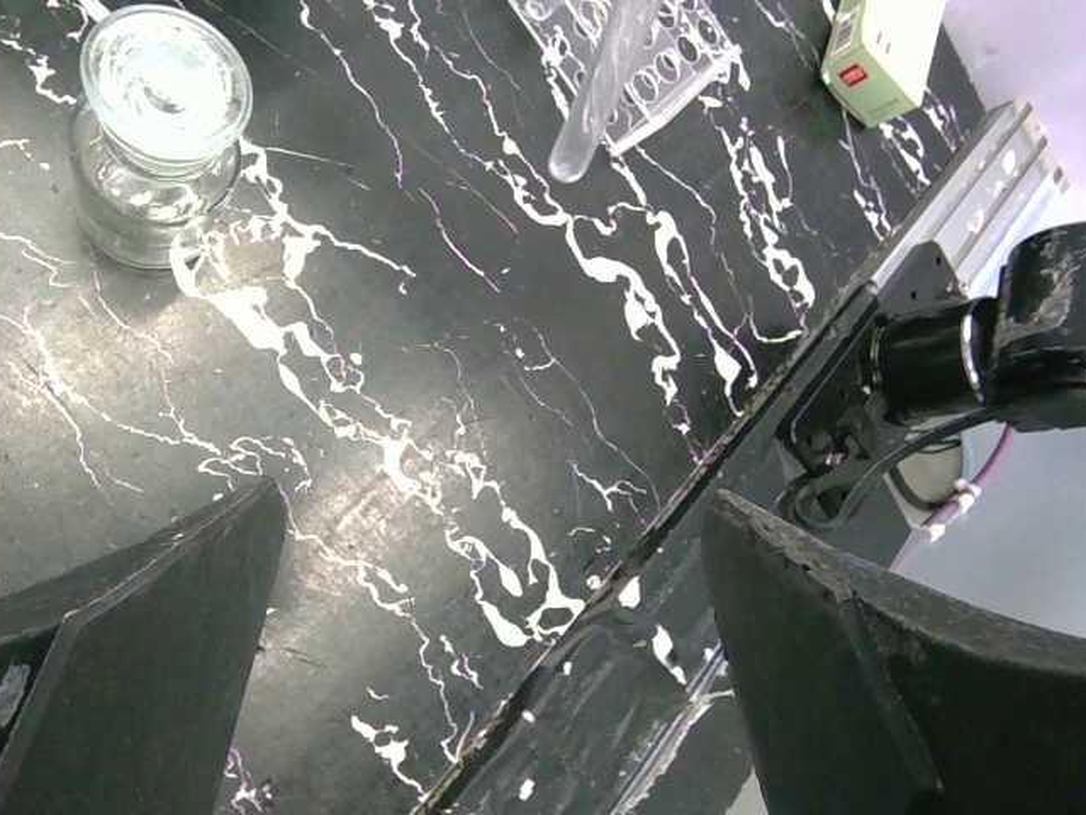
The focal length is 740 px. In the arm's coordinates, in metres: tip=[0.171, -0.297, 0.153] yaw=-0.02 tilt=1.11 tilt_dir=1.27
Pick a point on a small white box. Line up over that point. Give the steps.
Small white box: pixel (867, 63)
Where the gripper would land: (302, 512)
Error right in the image ≈ 0.304 m
Error up in the image ≈ 0.261 m
Image right, in the arm's axes = (cos(yaw), sin(yaw)) = (cos(-0.02), sin(-0.02)) = (1.000, -0.020)
Image up, in the arm's axes = (-sin(yaw), cos(yaw)) = (0.020, 1.000)
Move = error right · image right + error up · image up = 0.304 · (1.000, -0.020) + 0.261 · (0.020, 1.000) = (0.309, 0.255) m
Goal = tip + move = (0.171, -0.297) + (0.309, 0.255) = (0.480, -0.042) m
Length of the move = √(0.309² + 0.255²) = 0.401 m
Lined up already (within 0.02 m)? 0.401 ≥ 0.02, so no
